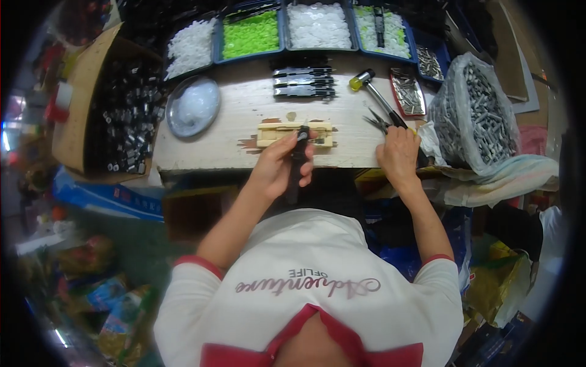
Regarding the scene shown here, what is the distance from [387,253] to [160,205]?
1046 mm

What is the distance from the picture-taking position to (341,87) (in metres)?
0.35

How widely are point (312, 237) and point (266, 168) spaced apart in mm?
133

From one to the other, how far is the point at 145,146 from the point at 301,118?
381 mm

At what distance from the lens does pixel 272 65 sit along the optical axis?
340mm

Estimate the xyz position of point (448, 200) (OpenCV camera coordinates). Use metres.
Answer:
(0.424, 0.060, 0.357)

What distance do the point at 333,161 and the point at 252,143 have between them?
162mm

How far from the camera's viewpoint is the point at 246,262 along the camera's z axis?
23.7cm

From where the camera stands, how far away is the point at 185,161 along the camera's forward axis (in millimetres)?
374

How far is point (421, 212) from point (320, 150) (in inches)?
8.75

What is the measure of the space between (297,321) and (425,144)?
15.62 inches

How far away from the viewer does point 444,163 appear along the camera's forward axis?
0.32 metres

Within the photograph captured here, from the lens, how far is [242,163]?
367mm

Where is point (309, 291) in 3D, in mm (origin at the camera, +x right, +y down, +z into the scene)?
(27, 136, 194)

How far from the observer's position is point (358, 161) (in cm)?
35.1

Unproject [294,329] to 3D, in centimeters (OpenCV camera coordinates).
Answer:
(0.9, 16.3, 15.3)

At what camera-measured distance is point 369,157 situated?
1.151 ft

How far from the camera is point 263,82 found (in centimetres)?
35.9
